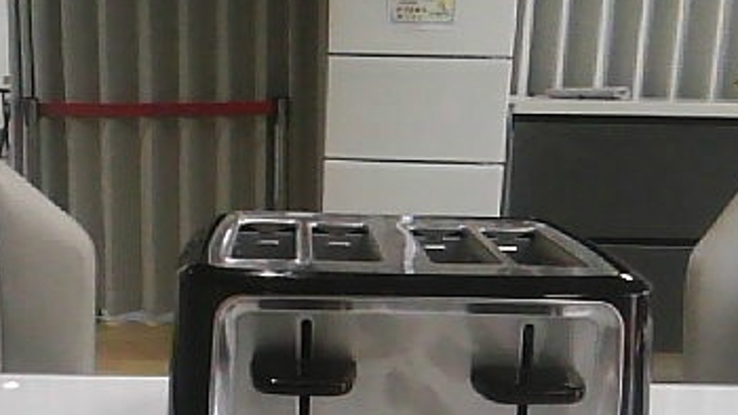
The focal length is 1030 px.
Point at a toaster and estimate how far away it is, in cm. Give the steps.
Position in the image: (443, 365)
Edge pixels: (172, 380), (646, 407)
Apparent size = √((646 − 172)² + (407 − 380)²) = 475 px
True size ≈ 25.0 cm
Distance = focal length × true size ÷ apparent size = 1030 × 25.0 ÷ 475 = 54.2 cm
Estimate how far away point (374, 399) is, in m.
0.54
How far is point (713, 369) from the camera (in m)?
1.72
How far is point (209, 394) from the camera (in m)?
0.54
